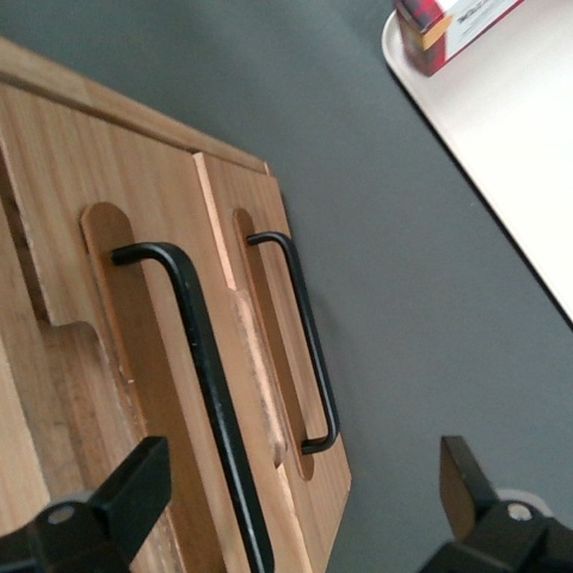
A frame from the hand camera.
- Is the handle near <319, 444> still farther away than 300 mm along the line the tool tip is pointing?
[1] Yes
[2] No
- 2
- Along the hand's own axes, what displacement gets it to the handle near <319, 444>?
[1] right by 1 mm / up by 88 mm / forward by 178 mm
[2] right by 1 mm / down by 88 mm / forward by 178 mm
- 2
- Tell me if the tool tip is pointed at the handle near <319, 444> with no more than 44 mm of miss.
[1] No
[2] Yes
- 1
